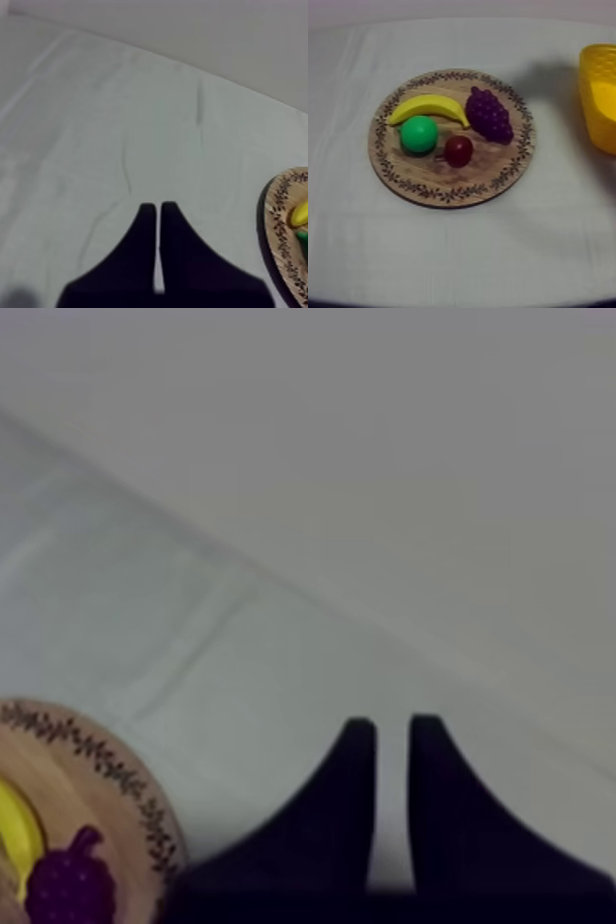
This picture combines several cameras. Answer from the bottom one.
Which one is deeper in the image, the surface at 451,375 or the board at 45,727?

board at 45,727

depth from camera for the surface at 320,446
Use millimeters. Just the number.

495

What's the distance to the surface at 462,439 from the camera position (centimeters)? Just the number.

42.5

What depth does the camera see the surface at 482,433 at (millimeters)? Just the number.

414

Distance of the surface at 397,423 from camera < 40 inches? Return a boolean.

true

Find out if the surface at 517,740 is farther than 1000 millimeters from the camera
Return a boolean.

false

